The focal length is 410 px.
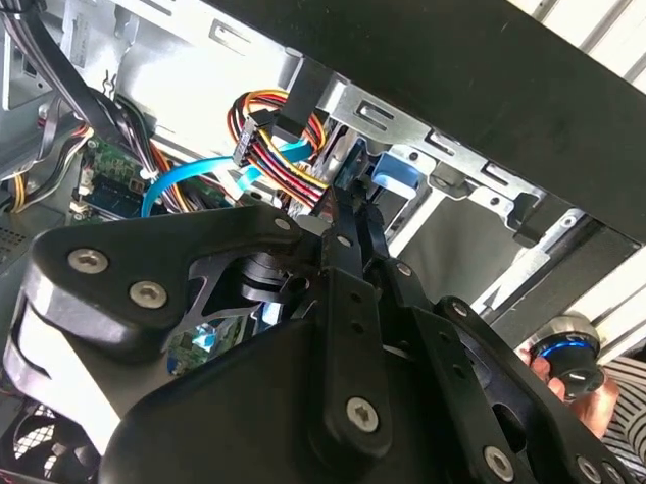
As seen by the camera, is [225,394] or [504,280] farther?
[504,280]

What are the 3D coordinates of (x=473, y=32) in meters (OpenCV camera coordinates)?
(0.039, -0.054, 0.104)

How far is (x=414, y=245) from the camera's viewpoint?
0.299 metres

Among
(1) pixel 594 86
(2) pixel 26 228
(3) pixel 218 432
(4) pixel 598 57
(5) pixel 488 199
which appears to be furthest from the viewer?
(2) pixel 26 228

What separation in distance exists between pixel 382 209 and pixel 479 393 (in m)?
0.091

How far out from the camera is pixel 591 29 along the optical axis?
0.255m

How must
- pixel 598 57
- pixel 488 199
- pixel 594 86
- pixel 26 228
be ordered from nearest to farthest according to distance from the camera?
pixel 594 86 → pixel 488 199 → pixel 598 57 → pixel 26 228

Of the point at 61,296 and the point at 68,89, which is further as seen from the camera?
the point at 68,89

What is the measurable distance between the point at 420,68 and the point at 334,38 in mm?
25

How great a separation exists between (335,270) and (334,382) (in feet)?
0.114

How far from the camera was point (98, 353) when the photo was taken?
6.6 centimetres

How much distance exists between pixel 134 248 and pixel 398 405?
0.195ft

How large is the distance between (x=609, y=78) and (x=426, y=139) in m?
0.050

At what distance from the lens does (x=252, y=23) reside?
10.6 centimetres

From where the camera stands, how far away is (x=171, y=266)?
7.9cm

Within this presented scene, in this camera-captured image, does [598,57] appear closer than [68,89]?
No

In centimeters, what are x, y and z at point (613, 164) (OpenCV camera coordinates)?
(8.9, -2.4, 12.2)

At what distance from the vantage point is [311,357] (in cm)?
7.7

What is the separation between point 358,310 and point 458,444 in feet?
0.104

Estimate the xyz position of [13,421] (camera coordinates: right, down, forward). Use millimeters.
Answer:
(-257, 149, 332)

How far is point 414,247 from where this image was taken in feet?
0.975

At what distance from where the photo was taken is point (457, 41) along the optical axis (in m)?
0.105

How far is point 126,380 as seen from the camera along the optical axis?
2.54 inches
